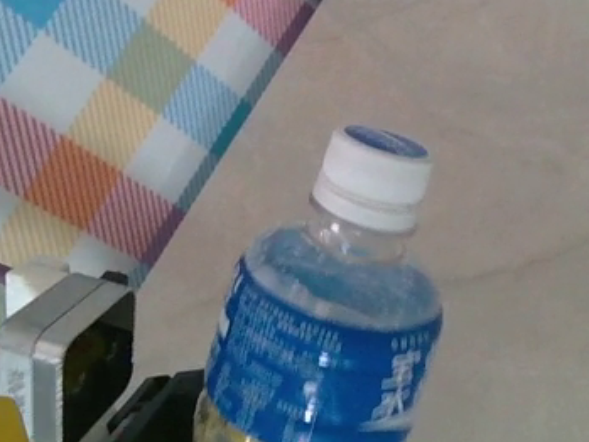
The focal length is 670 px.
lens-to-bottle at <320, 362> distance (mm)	176
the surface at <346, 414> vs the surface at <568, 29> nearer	surface at <346, 414>
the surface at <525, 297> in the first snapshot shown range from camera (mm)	466
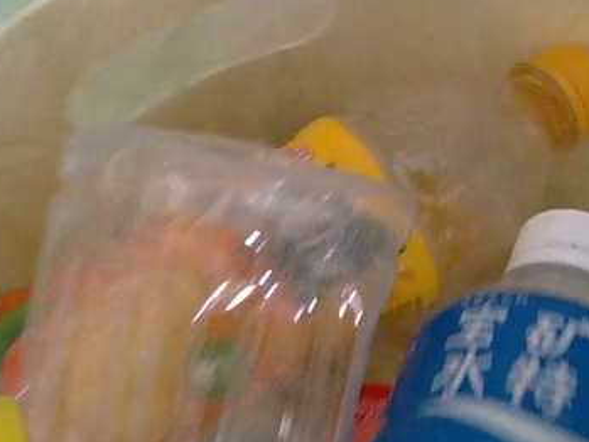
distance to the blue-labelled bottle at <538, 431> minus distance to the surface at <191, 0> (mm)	-71
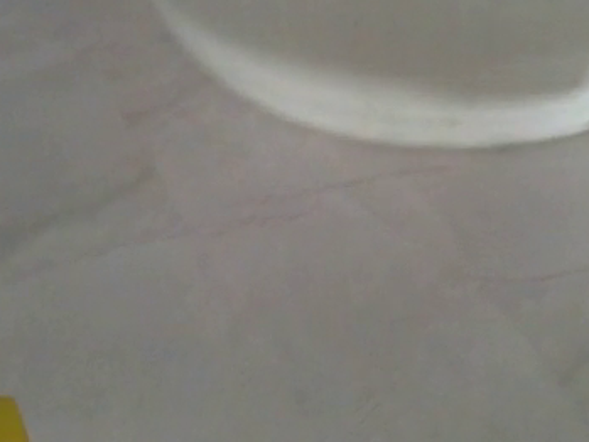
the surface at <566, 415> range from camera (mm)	134
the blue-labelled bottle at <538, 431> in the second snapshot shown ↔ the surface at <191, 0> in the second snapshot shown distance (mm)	139
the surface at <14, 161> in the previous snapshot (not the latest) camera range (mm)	186
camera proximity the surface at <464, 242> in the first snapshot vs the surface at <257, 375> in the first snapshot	surface at <257, 375> in the first snapshot
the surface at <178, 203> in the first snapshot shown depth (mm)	912
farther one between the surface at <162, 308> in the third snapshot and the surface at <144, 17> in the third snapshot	surface at <144, 17> in the third snapshot
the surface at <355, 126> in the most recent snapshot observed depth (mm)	178
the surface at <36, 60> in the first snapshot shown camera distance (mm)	765
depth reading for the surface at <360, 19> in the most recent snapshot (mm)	136
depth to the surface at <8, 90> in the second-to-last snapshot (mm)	171
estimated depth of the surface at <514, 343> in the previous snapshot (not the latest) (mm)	122
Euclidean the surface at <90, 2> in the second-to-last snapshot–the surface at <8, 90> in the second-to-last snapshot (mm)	30
